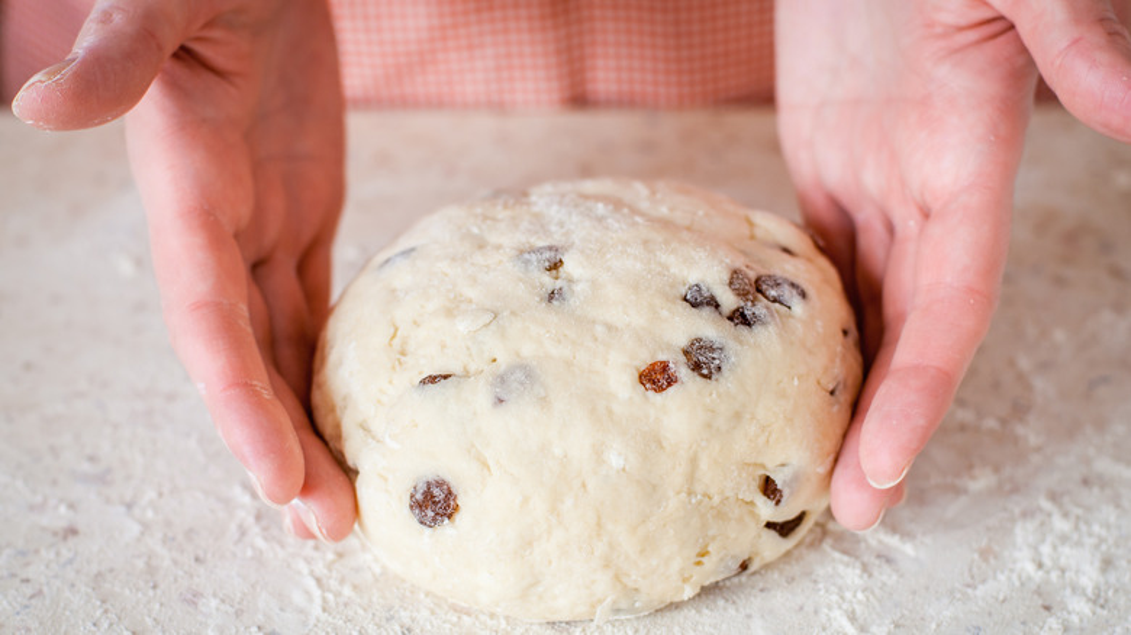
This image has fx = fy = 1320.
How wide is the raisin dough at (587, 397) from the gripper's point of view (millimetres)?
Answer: About 165 mm across.
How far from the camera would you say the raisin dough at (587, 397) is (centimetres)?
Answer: The raisin dough at (587, 397) sits about 39.1 cm away.
